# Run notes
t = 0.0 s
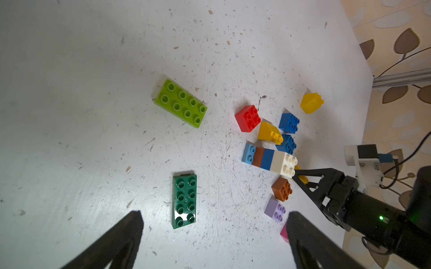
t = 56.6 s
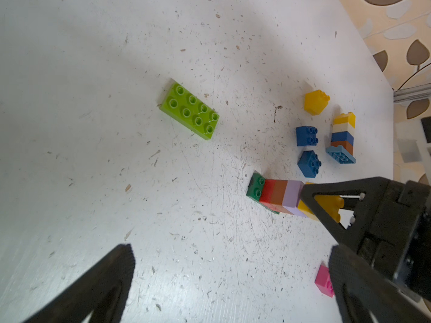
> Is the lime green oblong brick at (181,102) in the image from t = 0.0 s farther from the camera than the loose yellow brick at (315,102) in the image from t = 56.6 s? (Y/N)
N
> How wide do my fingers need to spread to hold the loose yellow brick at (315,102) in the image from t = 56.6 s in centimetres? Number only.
4.2
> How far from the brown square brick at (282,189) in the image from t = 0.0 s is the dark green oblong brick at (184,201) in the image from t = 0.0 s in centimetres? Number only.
20.2
